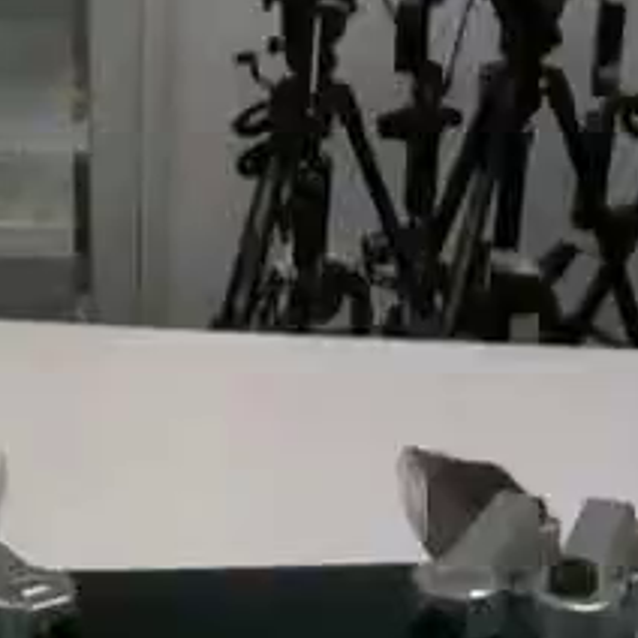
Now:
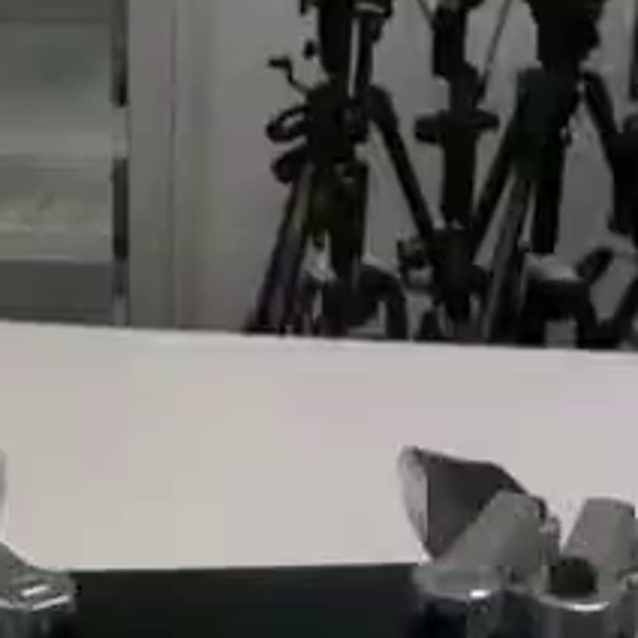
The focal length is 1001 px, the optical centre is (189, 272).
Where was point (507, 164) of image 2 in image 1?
[470, 159]
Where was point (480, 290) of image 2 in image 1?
[443, 285]
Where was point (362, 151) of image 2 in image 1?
[326, 147]
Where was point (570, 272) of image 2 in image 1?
[532, 267]
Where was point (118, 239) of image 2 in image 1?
[80, 235]
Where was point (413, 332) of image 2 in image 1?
[378, 327]
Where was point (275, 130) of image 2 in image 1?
[240, 126]
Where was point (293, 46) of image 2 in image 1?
[257, 42]
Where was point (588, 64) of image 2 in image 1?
[550, 60]
